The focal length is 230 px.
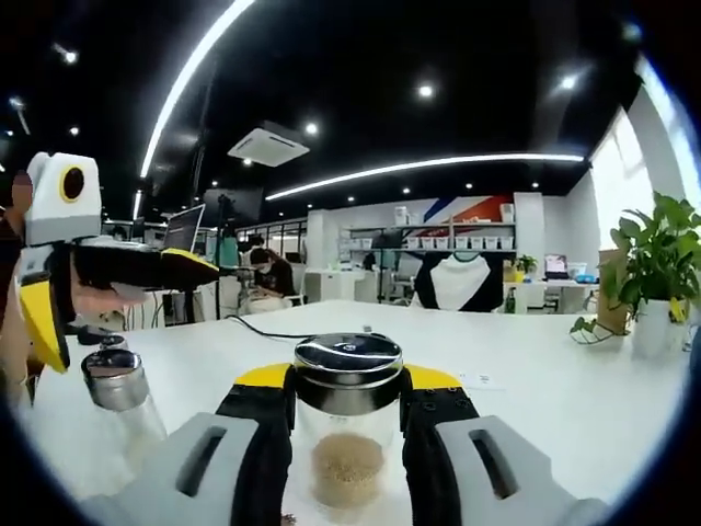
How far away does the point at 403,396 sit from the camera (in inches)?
3.58

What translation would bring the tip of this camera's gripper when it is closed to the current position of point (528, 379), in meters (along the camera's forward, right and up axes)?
(0.135, 0.295, -0.143)

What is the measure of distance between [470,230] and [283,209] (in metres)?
4.47

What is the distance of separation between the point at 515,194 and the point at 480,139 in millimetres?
1802

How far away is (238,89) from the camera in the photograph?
193.1 cm

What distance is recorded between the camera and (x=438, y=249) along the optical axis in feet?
15.61

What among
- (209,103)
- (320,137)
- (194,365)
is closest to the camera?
(194,365)

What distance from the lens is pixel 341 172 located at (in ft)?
15.07

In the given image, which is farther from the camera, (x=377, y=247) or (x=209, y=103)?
(x=377, y=247)

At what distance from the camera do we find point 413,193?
532.2 cm

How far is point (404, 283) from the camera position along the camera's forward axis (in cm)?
459.0

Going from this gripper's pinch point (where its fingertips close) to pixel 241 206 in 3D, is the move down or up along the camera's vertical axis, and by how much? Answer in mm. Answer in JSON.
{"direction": "up", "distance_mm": 562}

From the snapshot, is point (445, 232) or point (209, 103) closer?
point (209, 103)

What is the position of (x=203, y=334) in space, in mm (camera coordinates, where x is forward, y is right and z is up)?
(479, -364, -181)

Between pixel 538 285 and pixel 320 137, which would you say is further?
pixel 320 137

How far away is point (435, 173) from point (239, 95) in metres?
4.04

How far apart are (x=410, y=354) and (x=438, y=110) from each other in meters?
3.14

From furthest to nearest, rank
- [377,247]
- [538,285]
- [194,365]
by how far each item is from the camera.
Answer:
[377,247] > [538,285] > [194,365]

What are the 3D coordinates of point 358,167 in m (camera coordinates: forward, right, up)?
(4.343, 0.217, 1.916)

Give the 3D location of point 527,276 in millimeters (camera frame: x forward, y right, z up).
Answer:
(2167, 2165, -166)

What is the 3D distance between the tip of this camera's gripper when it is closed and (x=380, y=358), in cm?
2.9

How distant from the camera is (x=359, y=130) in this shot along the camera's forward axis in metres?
3.11

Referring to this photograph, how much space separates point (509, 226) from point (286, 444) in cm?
517.8

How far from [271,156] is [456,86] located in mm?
2786

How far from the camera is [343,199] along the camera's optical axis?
559.7cm

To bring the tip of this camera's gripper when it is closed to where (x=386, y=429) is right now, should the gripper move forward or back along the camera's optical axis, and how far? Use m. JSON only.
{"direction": "back", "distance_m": 0.038}

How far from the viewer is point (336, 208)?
580.6cm
